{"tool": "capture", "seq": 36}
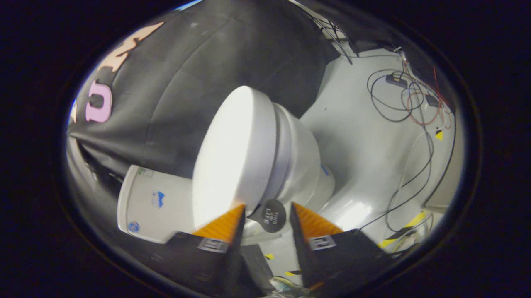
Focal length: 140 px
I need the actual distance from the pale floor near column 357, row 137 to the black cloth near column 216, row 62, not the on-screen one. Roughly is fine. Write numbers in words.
Sixty-seven centimetres.
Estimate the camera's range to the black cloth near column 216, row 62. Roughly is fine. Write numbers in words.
Forty-one centimetres.
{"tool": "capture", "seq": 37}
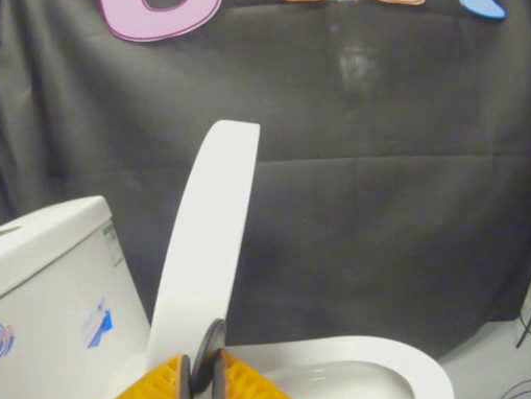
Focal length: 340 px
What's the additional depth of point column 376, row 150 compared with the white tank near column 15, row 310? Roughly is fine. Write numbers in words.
Forty-seven centimetres.
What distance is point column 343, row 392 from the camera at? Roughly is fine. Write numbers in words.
Forty-five centimetres.
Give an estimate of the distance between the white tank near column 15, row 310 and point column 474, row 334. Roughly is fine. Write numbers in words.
One hundred twenty-nine centimetres.
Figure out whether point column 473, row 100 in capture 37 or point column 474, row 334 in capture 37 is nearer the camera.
Point column 473, row 100 in capture 37.
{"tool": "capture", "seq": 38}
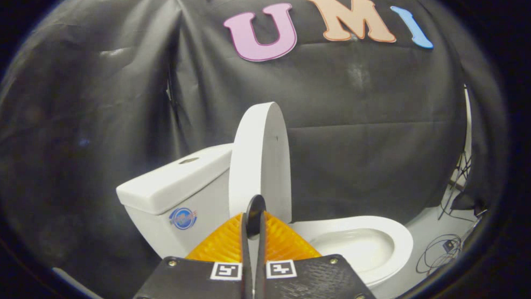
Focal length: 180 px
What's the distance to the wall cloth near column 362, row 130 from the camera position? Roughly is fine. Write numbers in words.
Sixty-three centimetres.
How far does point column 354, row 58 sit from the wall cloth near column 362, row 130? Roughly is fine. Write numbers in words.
Thirty-four centimetres.
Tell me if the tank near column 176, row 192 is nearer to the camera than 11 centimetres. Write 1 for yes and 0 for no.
0
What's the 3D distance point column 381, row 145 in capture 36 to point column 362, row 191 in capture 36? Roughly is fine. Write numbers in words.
Nineteen centimetres.
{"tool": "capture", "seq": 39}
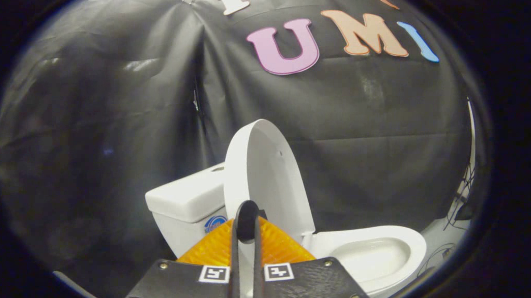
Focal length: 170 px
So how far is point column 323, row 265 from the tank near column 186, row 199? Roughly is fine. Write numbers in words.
Sixteen centimetres.
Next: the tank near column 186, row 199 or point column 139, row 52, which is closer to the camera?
The tank near column 186, row 199.
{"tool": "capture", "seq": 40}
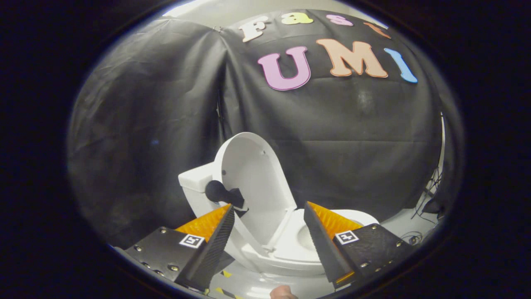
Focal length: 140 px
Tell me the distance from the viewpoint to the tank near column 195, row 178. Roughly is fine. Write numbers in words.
Twenty-six centimetres.
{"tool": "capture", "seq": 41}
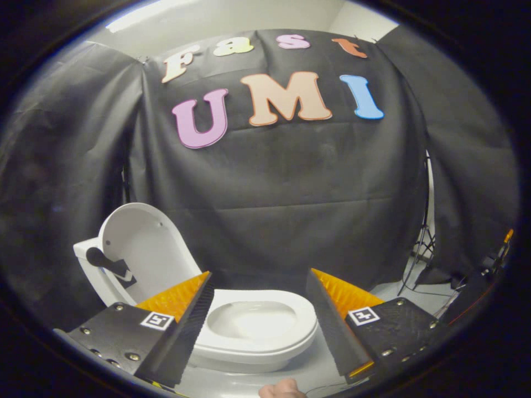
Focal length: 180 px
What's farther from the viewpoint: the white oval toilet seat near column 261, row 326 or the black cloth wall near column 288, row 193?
The black cloth wall.
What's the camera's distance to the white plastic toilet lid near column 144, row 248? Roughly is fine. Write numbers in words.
Forty-three centimetres.
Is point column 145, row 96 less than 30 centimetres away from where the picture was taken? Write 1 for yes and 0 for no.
0
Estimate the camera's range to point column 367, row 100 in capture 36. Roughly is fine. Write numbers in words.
Forty-five centimetres.
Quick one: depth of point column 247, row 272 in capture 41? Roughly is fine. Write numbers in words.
Eighty-one centimetres.
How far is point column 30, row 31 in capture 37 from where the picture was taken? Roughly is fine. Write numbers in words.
Sixty centimetres.
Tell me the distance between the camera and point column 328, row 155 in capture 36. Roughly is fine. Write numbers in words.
Fifty-four centimetres.
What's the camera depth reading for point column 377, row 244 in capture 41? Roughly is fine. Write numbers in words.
Seventy centimetres.
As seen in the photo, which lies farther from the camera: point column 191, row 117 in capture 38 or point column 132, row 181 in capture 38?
Point column 191, row 117 in capture 38.
